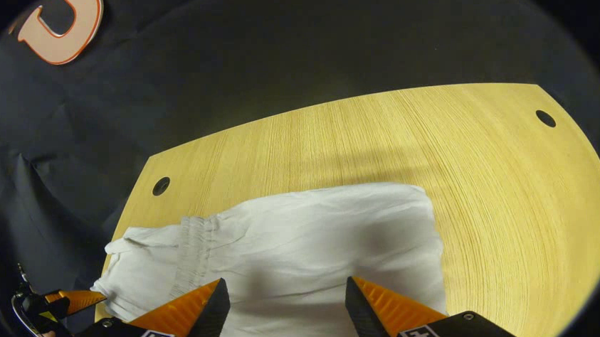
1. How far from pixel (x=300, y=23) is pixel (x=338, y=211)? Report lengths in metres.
About 0.312 m.
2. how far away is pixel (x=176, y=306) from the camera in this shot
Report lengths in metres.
About 0.090 m.
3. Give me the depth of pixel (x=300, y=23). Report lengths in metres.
About 0.282 m.
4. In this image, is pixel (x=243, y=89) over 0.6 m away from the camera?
Nope.
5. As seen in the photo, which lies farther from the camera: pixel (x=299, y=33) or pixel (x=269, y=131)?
Pixel (x=269, y=131).
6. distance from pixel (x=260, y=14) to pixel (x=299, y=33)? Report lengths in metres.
About 0.070 m.
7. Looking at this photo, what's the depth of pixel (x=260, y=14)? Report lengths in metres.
About 0.263 m.
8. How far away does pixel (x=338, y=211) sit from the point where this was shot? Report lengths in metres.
About 0.257 m.
